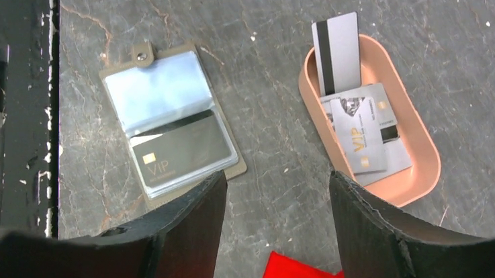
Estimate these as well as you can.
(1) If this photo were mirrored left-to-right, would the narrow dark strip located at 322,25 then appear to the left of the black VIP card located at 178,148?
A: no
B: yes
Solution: B
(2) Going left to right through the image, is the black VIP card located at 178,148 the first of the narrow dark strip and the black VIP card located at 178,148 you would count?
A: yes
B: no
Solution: A
